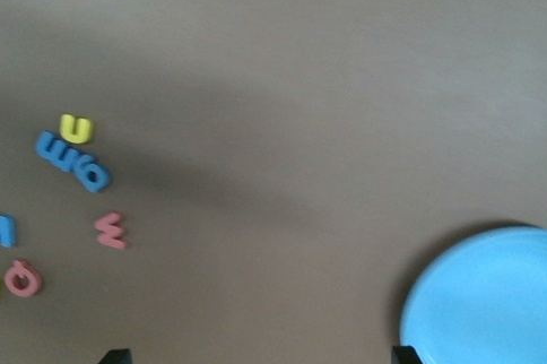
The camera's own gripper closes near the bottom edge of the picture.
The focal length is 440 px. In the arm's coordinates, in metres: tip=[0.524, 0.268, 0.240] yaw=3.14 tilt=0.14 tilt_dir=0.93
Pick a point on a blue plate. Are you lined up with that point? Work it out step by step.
Blue plate: at (517, 321)
Going straight down, the gripper lands at: (299, 198)
Offset right in the picture ≈ 0.204 m
Offset up in the picture ≈ -0.119 m
Picture right, in the arm's axes = (cos(yaw), sin(yaw)) = (cos(3.14), sin(3.14)) = (-1.000, 0.002)
Picture up, in the arm's axes = (-sin(yaw), cos(yaw)) = (-0.002, -1.000)
Move = offset right × picture right + offset up × picture up = 0.204 × (-1.000, 0.002) + (-0.119) × (-0.002, -1.000) = (-0.204, 0.119) m
Goal = tip + move = (0.524, 0.268) + (-0.204, 0.119) = (0.320, 0.387) m
Length of the move = √((-0.204)² + 0.119²) = 0.236 m
Lined up (within 0.02 m)? 0.236 ≥ 0.02, so no
